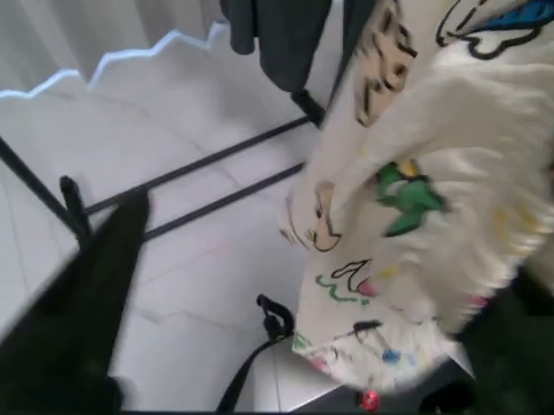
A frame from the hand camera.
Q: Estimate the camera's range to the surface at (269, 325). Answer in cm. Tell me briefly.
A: The camera is 77.8cm from the surface at (269, 325).
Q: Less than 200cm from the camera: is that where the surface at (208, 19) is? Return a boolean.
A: True
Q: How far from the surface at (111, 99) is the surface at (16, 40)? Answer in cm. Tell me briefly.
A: Somewhere around 29.1cm.
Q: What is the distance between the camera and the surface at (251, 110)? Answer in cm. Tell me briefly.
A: Depth: 112.6cm.
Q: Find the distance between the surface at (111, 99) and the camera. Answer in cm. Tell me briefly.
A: The depth is 112.7cm.
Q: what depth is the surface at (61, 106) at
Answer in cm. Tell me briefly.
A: Around 110.2cm.
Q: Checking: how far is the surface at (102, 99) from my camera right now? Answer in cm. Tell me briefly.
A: I'd say 112.5cm.
